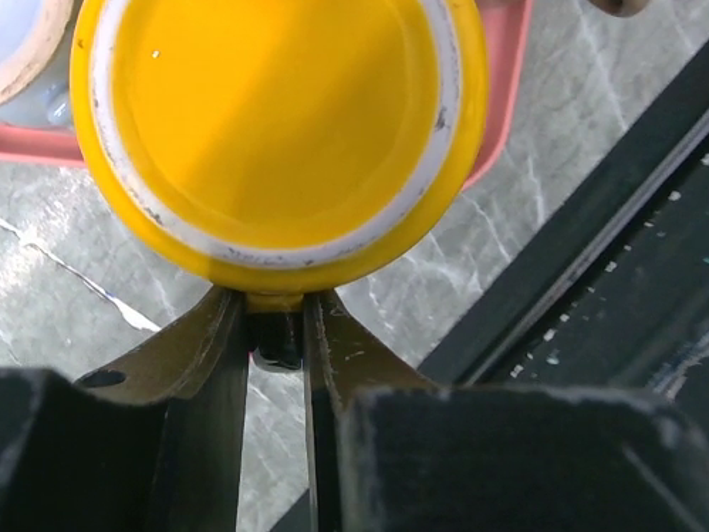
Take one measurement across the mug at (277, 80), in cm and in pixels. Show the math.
Real size ~ 7.7 cm
Endpoints: (71, 80), (486, 80)
Apparent size = 486 - 71 = 415 px
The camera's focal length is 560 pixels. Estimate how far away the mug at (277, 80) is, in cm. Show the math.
Depth = focal length * real size / apparent size = 560 * 7.7 / 415 = 10.4 cm
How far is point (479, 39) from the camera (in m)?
0.102
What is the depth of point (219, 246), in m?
0.107
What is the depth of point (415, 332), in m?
0.252
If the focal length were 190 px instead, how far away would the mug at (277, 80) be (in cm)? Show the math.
Depth = focal length * real size / apparent size = 190 * 7.7 / 415 = 3.5 cm
